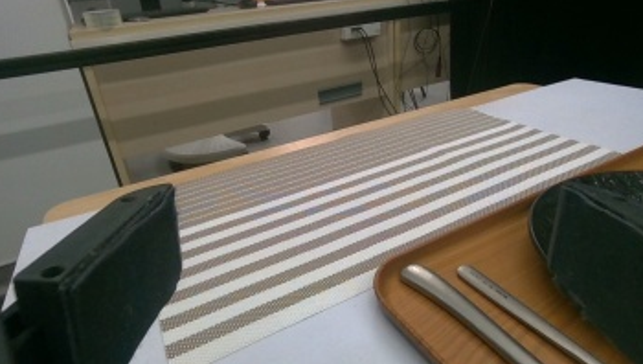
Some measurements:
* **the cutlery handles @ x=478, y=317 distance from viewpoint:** 0.217 m
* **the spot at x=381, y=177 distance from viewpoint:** 0.400 m
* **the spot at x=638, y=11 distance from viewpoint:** 1.104 m
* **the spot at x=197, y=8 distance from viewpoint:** 1.507 m
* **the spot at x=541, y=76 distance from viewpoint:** 1.502 m
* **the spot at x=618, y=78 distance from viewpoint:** 1.198 m
